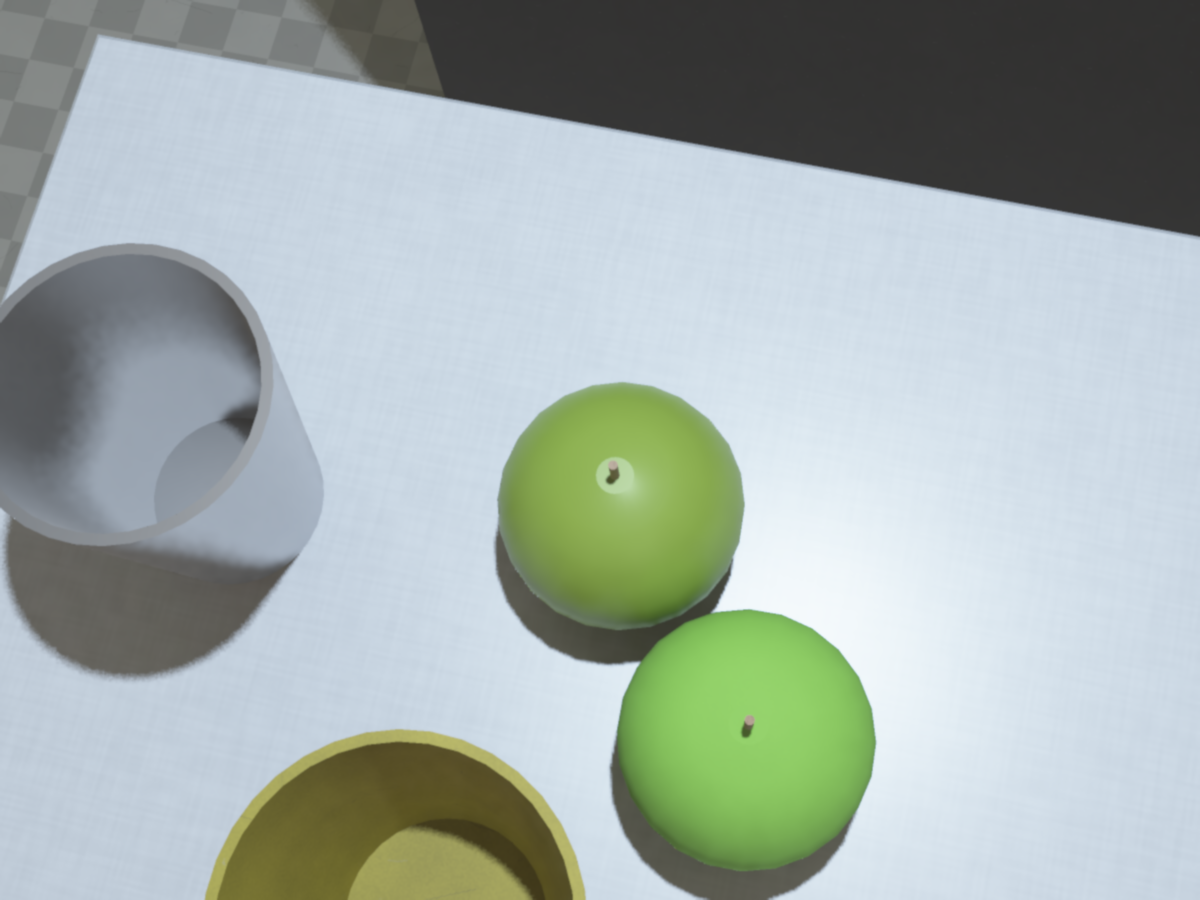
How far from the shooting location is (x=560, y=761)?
1.505 ft

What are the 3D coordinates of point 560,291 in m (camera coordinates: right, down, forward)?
(-0.013, -0.050, 0.500)

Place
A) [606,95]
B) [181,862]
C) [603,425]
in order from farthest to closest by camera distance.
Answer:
[606,95]
[181,862]
[603,425]

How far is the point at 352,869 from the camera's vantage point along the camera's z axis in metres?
0.445

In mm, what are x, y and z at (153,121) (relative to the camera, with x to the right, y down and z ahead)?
(-149, -109, 526)

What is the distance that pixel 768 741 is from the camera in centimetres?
39.4

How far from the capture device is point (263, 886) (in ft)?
1.298

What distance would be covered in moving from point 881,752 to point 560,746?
0.093 metres

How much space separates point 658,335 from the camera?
1.620 feet

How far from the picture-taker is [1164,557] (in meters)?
0.464

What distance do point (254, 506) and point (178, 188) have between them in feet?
0.518

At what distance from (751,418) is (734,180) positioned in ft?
0.263

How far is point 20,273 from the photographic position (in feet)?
1.685

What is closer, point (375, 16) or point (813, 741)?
point (813, 741)

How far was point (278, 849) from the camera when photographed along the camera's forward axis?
398mm

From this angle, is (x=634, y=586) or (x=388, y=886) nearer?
(x=634, y=586)

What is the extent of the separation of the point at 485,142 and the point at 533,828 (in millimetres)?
230

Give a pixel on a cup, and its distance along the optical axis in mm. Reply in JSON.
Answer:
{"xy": [152, 417], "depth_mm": 470}
